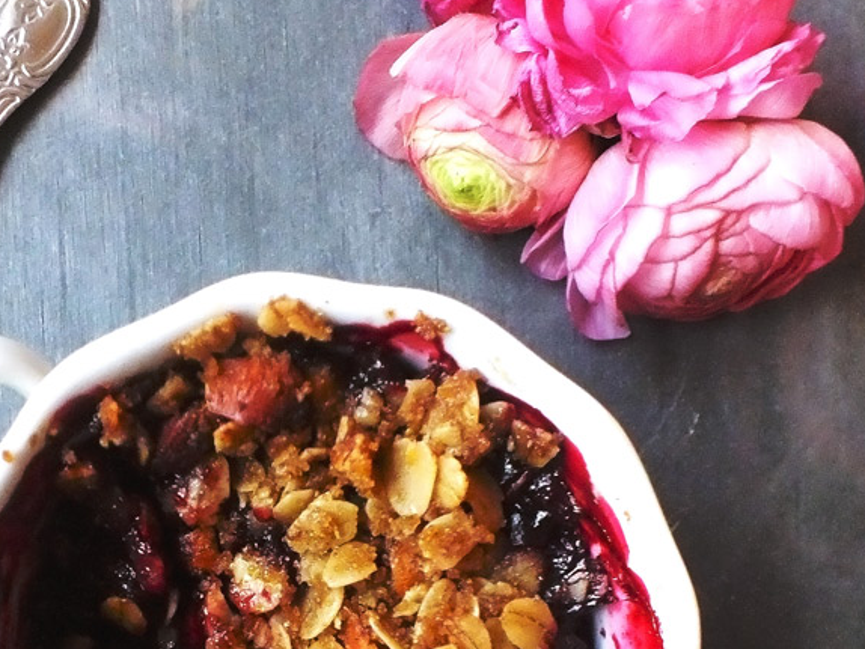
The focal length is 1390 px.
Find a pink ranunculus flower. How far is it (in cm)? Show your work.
Position in the image: (701, 225)
Opposite edges: (541, 274), (859, 170)
Size in the image = √((859 - 541)² + (274 - 170)²) = 335 px
Actual size ≈ 5.3 cm
Distance = focal length · actual size / size in the image = 1390 · 5.3 / 335 = 22.0 cm
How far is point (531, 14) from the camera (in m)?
0.212
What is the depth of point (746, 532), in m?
0.241
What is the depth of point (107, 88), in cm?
24.5
